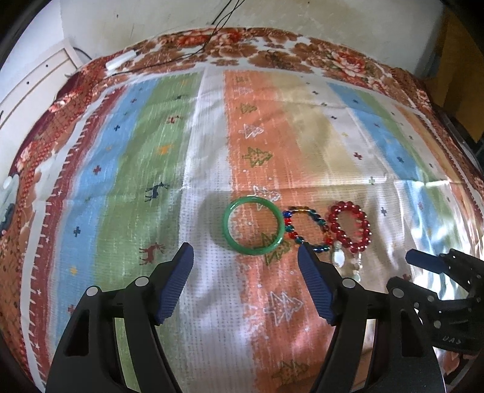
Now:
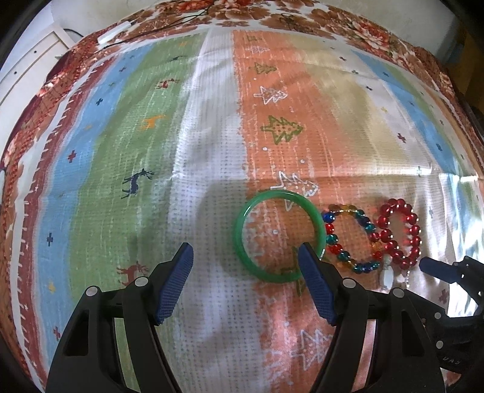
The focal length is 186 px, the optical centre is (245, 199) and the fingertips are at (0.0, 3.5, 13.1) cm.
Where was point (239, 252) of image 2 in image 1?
[226, 236]
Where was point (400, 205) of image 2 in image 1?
[348, 206]
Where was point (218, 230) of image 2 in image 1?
[212, 222]
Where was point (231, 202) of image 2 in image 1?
[221, 204]
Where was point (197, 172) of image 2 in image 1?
[199, 185]
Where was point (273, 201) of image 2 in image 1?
[249, 204]
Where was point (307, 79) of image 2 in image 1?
[280, 115]
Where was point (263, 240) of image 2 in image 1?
[242, 228]
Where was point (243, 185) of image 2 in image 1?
[229, 194]
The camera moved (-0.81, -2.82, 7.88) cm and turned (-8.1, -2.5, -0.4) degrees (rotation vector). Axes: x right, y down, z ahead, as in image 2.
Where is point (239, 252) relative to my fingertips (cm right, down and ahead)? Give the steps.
Match in image 1: (226, 236)
Lens distortion: small
With the camera's turn undone = (226, 236) rotated by (8.1, 2.5, 0.4) degrees = (234, 209)
Disparity in y = 209 − 252 = -43 px
Pixels from centre = 209 − 199 = 10 px
Depth = (focal length × move down − pixels from centre × move ahead) ÷ disparity = (186 × (-2.82) − 10 × 7.88) ÷ (-43) = (-524.52 − 78.8) ÷ (-43) = -603.32 ÷ (-43) = 14.0 cm
Right of the camera = (x − centre x) × depth ÷ focal length = (239 − 245) × 14.0 ÷ 186 = -0.5 cm
Down from the camera = (y − centre y) × depth ÷ focal length = (252 − 199) × 14.0 ÷ 186 = 4.0 cm
From the fingertips = (right, down, depth) − fingertips = (-0.5, 4.0, 14.0) − (0.0, 3.5, 13.1) = (-0.5, 0.5, 0.9) cm
If I closed now, would that point be between the fingertips? maybe
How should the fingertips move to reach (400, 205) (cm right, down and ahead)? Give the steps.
Match in image 1: (348, 206)
Lens distortion: too large to triangulate
Depth by eye ≈ 14.6 cm
Right of the camera ≈ 16.5 cm
Down from the camera ≈ 0.6 cm
From the fingertips = (right, down, depth) − fingertips = (16.5, 0.6, 14.6) − (0.0, 3.5, 13.1) = (16.5, -2.9, 1.5) cm
If I closed now, would that point be between the fingertips? no
